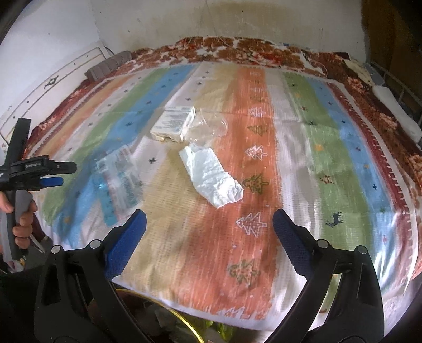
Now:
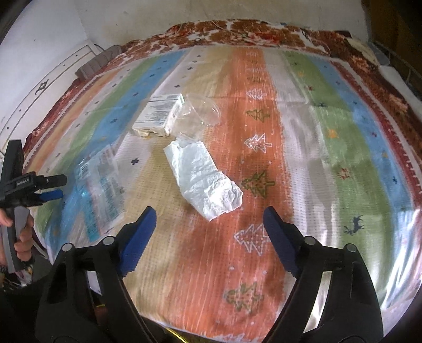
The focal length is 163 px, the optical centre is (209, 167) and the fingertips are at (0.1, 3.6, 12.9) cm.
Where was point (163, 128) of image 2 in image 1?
[179, 135]
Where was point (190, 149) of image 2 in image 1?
[202, 154]
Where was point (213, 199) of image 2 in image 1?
[221, 192]
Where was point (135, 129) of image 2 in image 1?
[153, 134]
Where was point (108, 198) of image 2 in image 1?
[127, 190]
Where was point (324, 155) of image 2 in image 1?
[310, 164]
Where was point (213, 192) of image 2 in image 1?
[221, 187]
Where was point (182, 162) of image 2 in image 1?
[195, 163]
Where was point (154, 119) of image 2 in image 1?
[170, 126]
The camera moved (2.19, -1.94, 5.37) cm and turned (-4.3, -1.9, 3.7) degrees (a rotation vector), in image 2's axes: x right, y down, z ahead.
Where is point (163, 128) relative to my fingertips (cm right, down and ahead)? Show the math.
In image 1: (179, 135)
Lens distortion: small
Without the rotation = (179, 135) rotated by (4.3, 1.9, -3.7) degrees = (182, 124)
Disparity in x = 182 - 163 = 19 px
Pixels from centre = 182 - 209 = -27 px
Depth = (focal length · move right - pixels from centre · move ahead) / disparity = (163 · 2.19 - (-27) · 5.37) / 19 = (356.97 - (-144.99)) / 19 = 501.96 / 19 = 26.4 cm
Right of the camera ≈ -7.8 cm
Down from the camera ≈ -6.5 cm
Offset = (right, down, depth) - fingertips = (-7.8, -6.5, 26.4) - (0.1, 3.6, 12.9) = (-7.9, -10.1, 13.5) cm
Between the fingers? no
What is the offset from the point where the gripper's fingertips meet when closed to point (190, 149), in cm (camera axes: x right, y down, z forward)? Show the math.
In image 1: (202, 154)
Lens distortion: small
Without the rotation = (202, 154) rotated by (4.3, 1.9, -3.7) degrees = (206, 142)
Disparity in x = 206 - 190 = 16 px
Pixels from centre = 206 - 209 = -3 px
Depth = (focal length · move right - pixels from centre · move ahead) / disparity = (163 · 2.19 - (-3) · 5.37) / 16 = (356.97 - (-16.11)) / 16 = 373.08 / 16 = 23.3 cm
Right of the camera = (x - centre x) · depth / focal length = (190 - 209) · 23.3 / 163 = -2.7 cm
Down from the camera = (y - centre y) · depth / focal length = (149 - 167) · 23.3 / 163 = -2.6 cm
Offset = (right, down, depth) - fingertips = (-2.7, -2.6, 23.3) - (0.1, 3.6, 12.9) = (-2.8, -6.2, 10.4) cm
Between the fingers? no
